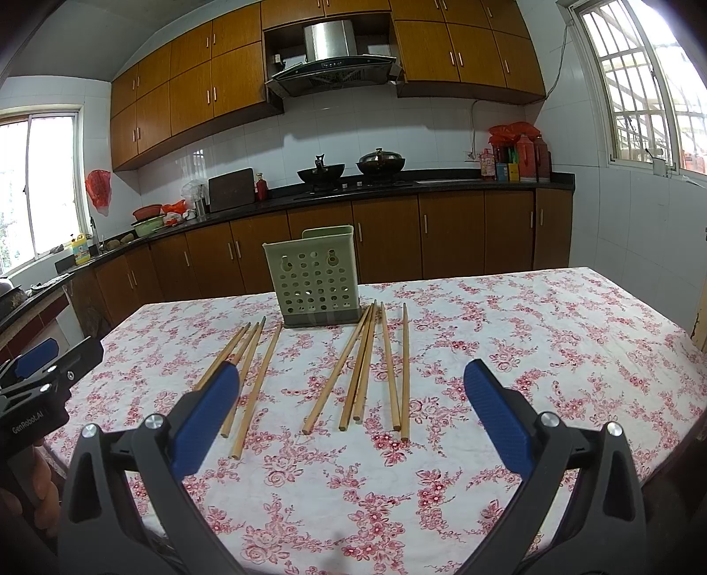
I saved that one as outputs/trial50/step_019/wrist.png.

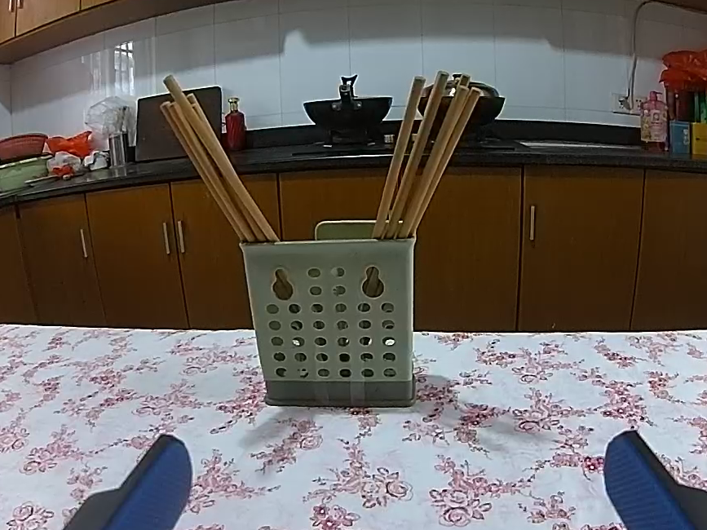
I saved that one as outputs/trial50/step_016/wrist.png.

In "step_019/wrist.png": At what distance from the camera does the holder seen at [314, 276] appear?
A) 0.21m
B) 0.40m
B) 0.40m
